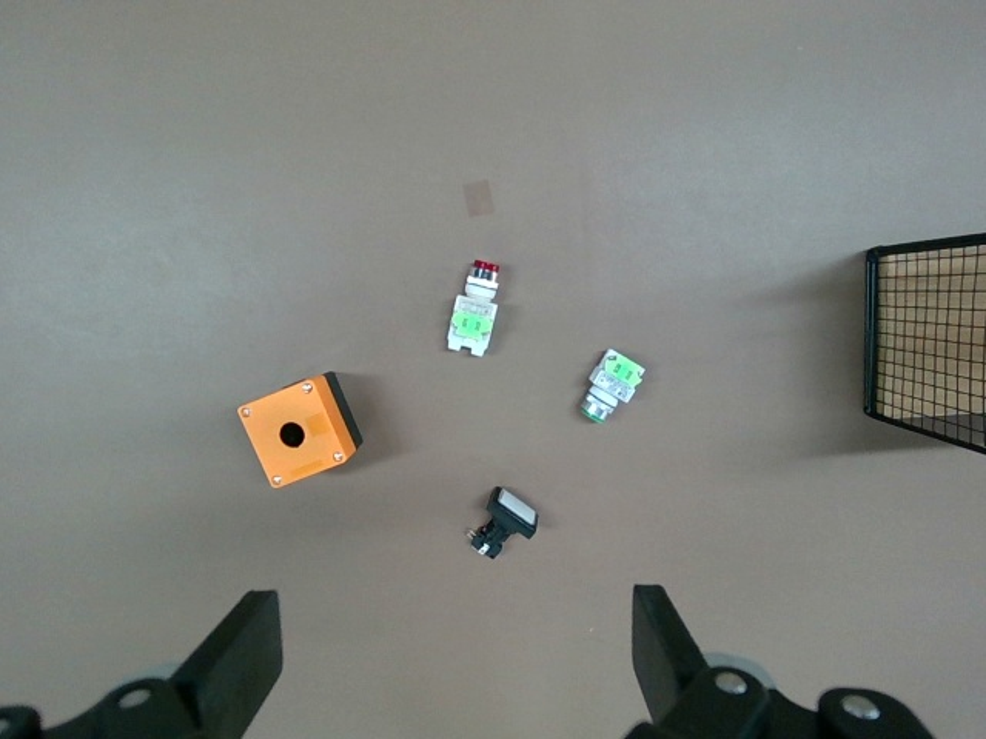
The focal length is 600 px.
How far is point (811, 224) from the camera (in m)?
0.540
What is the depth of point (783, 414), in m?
0.565
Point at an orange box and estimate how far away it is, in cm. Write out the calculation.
Location: (302, 431)
Edges: (255, 450), (350, 410)
Apparent size = sqrt((350 - 255)^2 + (450 - 410)^2) = 103 px
True size: about 8.8 cm
Depth = focal length * true size / apparent size = 600 * 8.8 / 103 = 51.3 cm
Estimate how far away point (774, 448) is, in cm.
57.0
